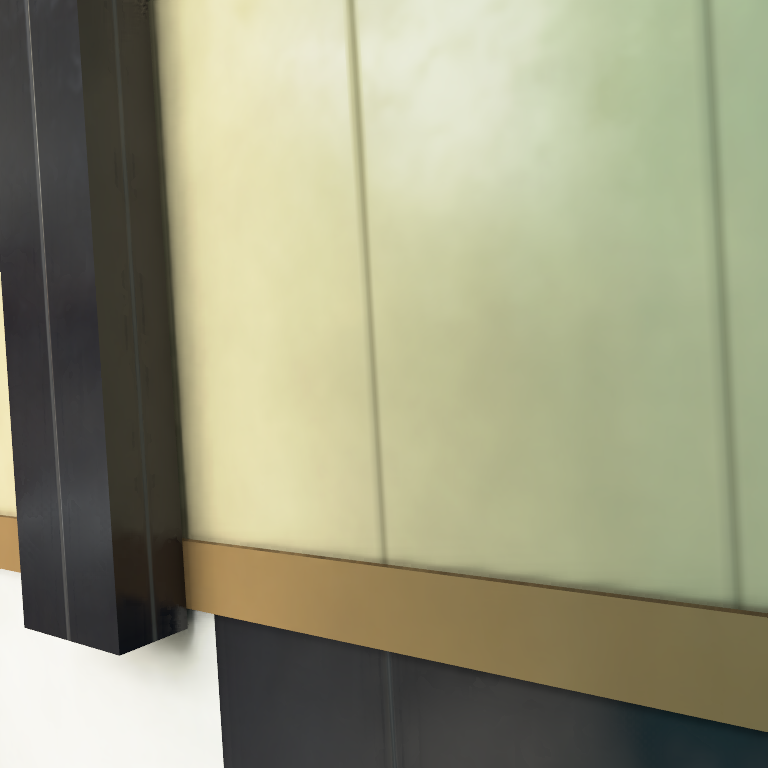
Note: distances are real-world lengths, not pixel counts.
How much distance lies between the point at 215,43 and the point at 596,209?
423 mm

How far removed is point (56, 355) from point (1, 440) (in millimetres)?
327

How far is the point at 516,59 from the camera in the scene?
52.1 cm

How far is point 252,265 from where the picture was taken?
26.93 inches

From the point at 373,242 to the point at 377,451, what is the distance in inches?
6.83

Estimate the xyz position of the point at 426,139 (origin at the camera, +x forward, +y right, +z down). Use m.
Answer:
(0.568, 0.033, -0.190)

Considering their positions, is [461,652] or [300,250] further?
[300,250]

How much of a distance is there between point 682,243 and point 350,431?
302mm

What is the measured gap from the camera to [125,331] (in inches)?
27.65

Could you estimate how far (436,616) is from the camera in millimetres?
573

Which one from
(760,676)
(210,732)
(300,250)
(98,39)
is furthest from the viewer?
(210,732)

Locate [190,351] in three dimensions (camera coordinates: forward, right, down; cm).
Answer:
(74.1, -19.7, -3.3)

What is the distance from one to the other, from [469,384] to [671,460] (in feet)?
0.509

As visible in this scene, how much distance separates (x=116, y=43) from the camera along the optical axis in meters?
0.707

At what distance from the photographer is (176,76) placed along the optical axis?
28.89 inches

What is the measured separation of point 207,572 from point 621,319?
0.474 metres

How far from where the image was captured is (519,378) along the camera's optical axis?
53.2 centimetres

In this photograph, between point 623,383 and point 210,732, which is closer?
point 623,383

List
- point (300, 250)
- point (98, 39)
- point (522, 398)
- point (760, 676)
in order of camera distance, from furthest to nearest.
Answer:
point (98, 39), point (300, 250), point (522, 398), point (760, 676)

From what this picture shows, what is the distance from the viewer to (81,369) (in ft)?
2.288

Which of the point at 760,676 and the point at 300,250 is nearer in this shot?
the point at 760,676

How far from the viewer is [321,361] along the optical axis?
640 millimetres

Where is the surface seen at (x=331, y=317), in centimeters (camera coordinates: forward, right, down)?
(63.2, -4.5, -5.8)
